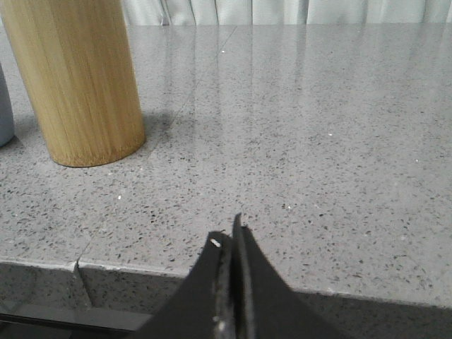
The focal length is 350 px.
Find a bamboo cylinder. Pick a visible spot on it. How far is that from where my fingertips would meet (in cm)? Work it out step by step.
Where the fingertips would meet: pixel (232, 256), depth ≈ 11.7 cm
Bamboo cylinder: pixel (74, 78), depth ≈ 24.0 cm
Forward = object depth − fingertip depth = 24.0 − 11.7 = 12.3 cm
Right of the fingertips ≈ -10.5 cm
Down from the fingertips ≈ -8.9 cm
Total distance = √(forward² + right² + down²) = √(12.3² + (-10.5)² + (-8.9)²) = 18.5 cm
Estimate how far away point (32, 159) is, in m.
0.291
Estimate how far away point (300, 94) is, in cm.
38.7
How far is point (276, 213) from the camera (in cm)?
22.1
